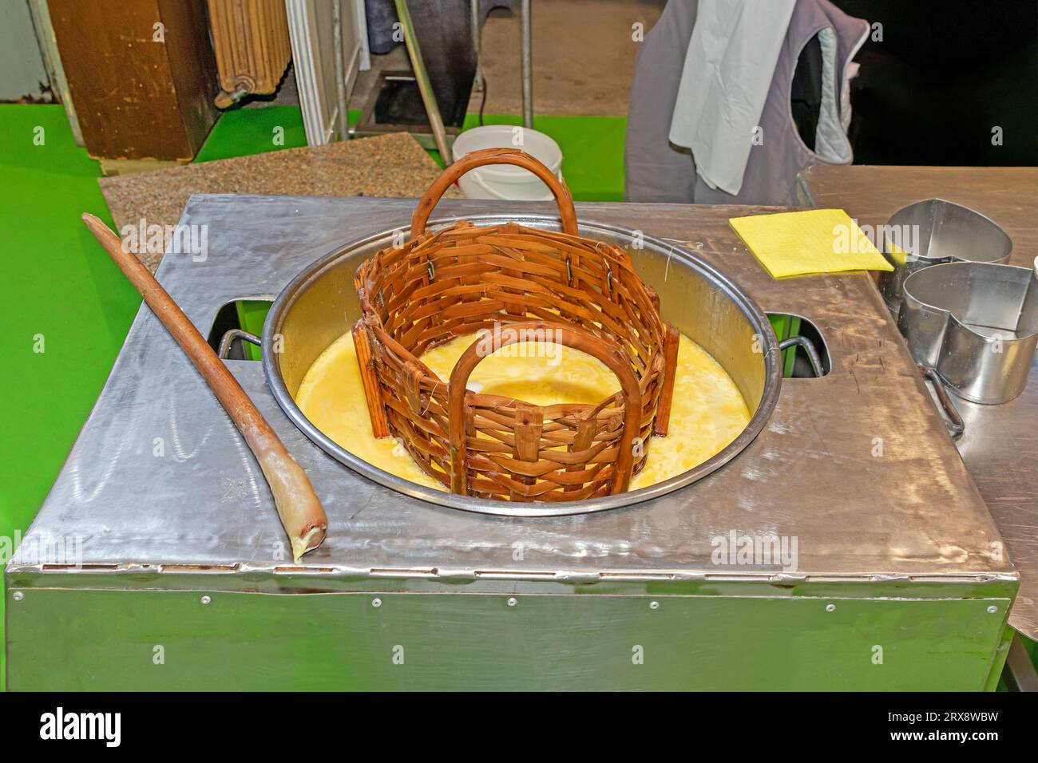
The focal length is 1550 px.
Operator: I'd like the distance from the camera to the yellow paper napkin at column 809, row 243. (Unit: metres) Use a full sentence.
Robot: The distance between the lens and the yellow paper napkin at column 809, row 243 is 1.61 m.
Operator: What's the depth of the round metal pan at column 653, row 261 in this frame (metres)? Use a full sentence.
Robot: Relative to the camera, the round metal pan at column 653, row 261 sits at a depth of 1.62 m.
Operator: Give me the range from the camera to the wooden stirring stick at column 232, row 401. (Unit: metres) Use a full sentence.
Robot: The distance between the lens and the wooden stirring stick at column 232, row 401 is 1.35 m.
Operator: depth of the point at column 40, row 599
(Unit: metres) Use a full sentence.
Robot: The point at column 40, row 599 appears at a camera distance of 1.26 m.
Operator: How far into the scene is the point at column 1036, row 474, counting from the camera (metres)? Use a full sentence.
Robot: The z-distance from the camera to the point at column 1036, row 474 is 1.42 m.
